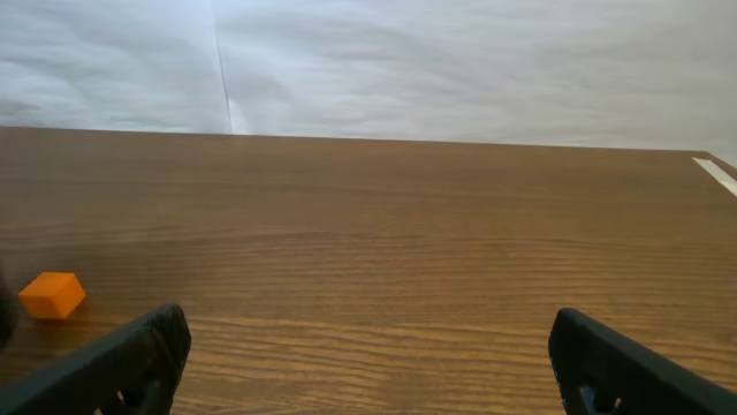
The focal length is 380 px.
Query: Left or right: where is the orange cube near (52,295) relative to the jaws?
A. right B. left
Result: B. left
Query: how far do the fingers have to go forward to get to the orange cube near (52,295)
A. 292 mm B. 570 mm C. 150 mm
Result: C. 150 mm
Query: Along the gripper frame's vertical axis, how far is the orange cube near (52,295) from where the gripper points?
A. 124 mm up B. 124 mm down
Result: B. 124 mm down
